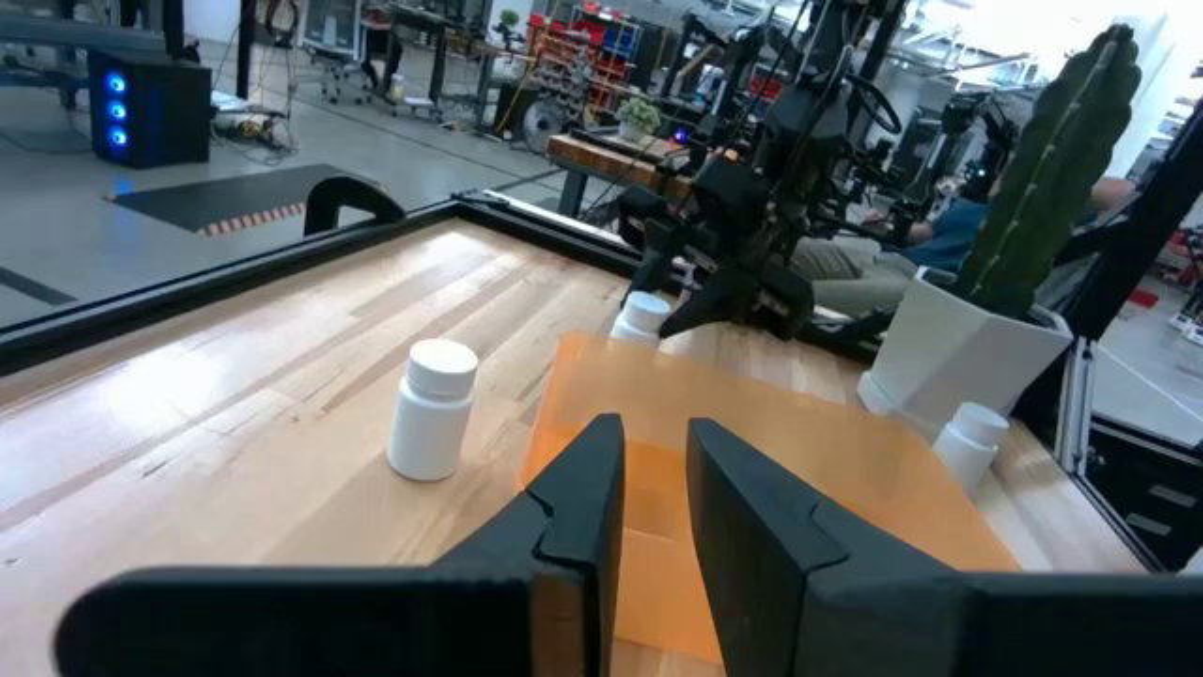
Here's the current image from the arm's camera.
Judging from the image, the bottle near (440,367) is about 8 cm long.
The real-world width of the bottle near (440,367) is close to 4 cm.
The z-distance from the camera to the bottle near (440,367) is 31 cm.
